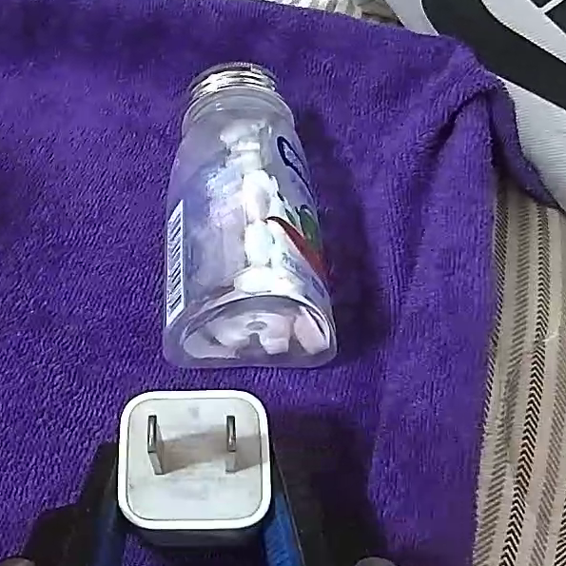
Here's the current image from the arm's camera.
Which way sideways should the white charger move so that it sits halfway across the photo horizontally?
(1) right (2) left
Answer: (1) right
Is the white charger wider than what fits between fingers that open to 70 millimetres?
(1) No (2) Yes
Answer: (1) No
